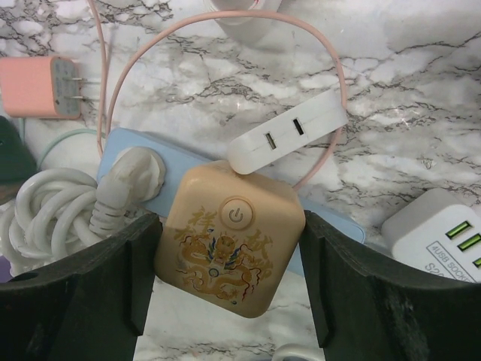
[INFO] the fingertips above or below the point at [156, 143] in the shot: Below.
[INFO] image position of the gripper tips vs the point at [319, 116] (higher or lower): Lower.
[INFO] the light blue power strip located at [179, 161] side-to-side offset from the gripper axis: 3.4 centimeters left.
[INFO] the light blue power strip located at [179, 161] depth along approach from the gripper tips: 5.1 centimeters.
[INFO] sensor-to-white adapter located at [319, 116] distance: 11.0 centimeters.
